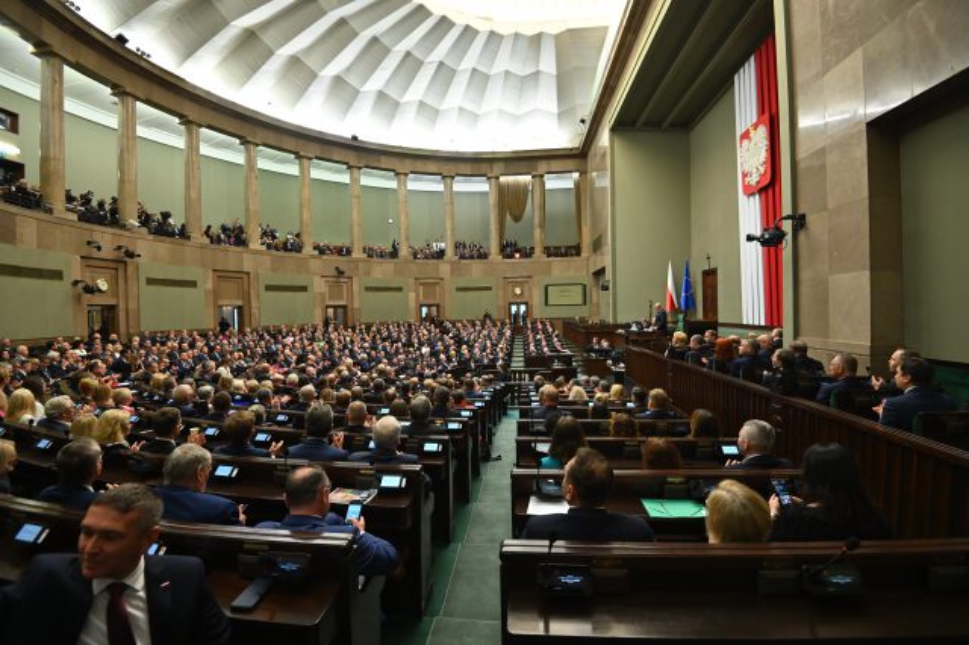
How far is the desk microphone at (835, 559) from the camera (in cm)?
179.4
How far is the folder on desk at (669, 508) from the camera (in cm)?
304.3
